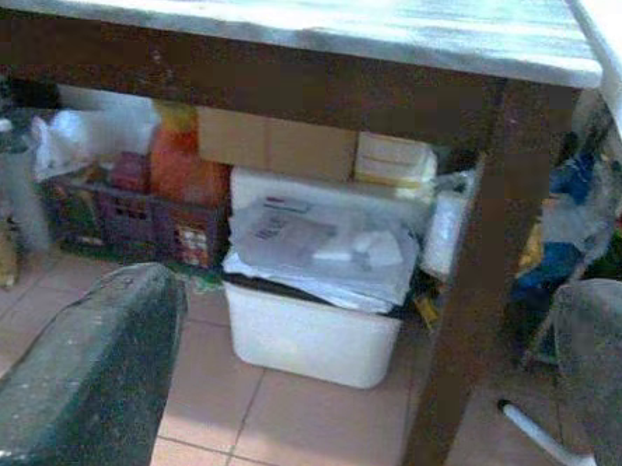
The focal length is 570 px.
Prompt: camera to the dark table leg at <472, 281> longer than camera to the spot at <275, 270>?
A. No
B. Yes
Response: A.

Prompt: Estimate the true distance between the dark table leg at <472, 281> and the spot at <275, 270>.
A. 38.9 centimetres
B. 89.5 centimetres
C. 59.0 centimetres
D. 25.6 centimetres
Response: A.

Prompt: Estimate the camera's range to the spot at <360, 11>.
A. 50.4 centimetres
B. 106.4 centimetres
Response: A.

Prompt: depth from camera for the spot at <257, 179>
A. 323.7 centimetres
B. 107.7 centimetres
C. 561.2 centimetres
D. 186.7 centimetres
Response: B.

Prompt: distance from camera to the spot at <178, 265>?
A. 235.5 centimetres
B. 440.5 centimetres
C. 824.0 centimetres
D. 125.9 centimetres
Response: D.

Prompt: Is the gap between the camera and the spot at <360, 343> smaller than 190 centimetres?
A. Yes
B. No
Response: A.

